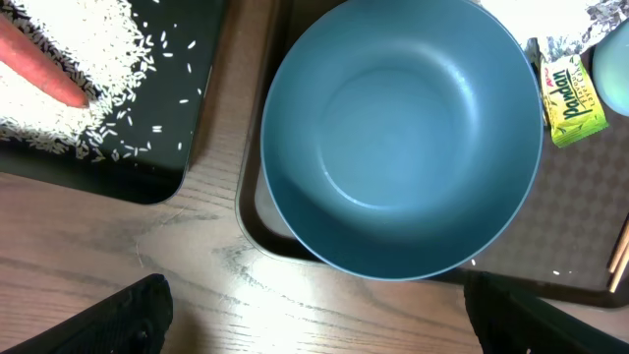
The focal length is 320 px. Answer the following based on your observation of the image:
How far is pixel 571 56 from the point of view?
0.847 feet

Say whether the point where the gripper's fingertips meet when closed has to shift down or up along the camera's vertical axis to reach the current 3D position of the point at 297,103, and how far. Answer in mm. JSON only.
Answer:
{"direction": "up", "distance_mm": 88}

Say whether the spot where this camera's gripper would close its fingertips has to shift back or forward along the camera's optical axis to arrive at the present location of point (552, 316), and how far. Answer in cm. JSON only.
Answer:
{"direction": "back", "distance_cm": 3.0}

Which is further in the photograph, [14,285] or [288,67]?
[14,285]

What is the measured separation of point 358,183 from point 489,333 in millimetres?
192

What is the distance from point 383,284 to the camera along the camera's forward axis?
0.294 m

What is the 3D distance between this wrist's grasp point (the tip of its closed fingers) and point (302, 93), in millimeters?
167

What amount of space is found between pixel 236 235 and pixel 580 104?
308 mm

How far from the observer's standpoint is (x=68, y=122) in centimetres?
23.5

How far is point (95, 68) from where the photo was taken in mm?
231

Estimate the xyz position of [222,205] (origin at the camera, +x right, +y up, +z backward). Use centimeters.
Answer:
(-7.8, -2.2, -26.4)

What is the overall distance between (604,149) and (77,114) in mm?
448

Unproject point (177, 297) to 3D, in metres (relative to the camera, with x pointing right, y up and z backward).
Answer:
(-0.121, -0.103, -0.275)

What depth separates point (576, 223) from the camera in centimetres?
30.2

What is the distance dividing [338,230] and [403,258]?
0.056m

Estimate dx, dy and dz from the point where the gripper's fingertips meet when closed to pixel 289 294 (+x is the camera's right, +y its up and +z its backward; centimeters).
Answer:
(-2.4, -7.1, -19.0)

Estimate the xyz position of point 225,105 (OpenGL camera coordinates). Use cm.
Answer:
(-7.2, 5.7, -25.0)

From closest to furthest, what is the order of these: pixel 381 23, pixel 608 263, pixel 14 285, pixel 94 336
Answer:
pixel 94 336 < pixel 381 23 < pixel 14 285 < pixel 608 263

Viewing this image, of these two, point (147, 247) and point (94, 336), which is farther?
point (147, 247)

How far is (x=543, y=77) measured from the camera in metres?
0.259

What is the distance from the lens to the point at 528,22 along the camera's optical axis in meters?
0.239

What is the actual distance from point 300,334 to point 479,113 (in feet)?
0.817

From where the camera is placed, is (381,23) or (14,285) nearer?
(381,23)

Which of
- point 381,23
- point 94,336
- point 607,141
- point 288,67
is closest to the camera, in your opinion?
point 94,336

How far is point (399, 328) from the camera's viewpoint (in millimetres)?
304

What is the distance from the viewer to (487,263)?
0.981ft

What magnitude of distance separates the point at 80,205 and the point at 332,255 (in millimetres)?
204
